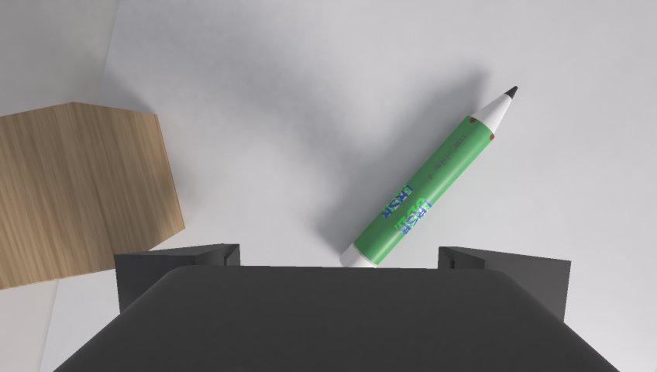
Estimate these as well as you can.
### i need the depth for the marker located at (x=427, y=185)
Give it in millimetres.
161 mm

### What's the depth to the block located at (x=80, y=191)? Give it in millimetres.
120 mm

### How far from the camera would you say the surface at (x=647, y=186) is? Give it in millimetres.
176 mm

